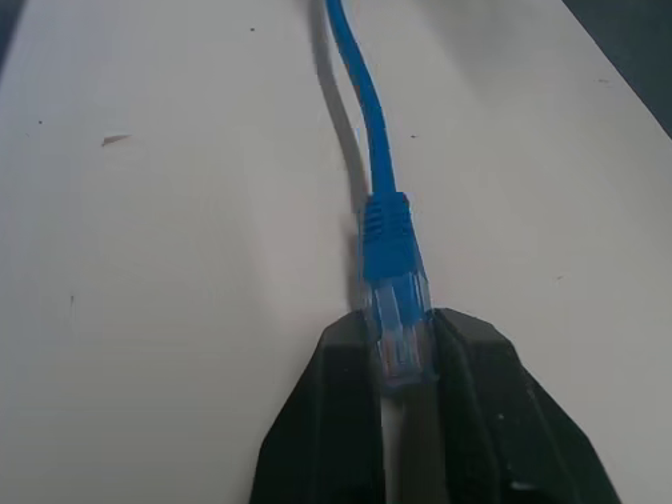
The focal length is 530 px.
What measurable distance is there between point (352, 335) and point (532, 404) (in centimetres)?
2.9

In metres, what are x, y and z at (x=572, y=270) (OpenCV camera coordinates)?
(0.057, 0.004, 0.124)

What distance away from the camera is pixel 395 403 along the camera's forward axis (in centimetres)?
9.3

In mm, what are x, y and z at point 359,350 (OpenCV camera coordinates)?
(4, 15, 79)

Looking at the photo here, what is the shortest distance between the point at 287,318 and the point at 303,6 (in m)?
0.123

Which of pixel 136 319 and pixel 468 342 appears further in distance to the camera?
pixel 136 319

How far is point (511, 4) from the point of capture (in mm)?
208

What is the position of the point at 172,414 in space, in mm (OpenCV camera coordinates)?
(-29, 29, 93)

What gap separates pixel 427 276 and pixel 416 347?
28 mm

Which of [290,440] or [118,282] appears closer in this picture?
[290,440]

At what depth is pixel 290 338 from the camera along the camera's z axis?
10.3 cm

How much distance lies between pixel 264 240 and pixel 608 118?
0.123 meters

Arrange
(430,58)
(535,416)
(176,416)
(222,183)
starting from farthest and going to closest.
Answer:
(430,58) > (222,183) > (176,416) > (535,416)

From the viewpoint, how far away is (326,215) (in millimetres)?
124

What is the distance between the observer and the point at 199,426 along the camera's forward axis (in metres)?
0.092

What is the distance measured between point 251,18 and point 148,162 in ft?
0.237

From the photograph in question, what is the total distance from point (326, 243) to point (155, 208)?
3.9cm

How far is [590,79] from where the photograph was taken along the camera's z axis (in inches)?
7.17

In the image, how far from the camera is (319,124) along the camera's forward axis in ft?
0.472

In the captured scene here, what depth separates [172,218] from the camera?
4.70 inches

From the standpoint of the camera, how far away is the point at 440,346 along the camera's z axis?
8.4 centimetres

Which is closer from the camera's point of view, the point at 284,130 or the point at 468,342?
the point at 468,342

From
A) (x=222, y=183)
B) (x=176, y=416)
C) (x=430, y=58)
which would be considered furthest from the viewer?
(x=430, y=58)
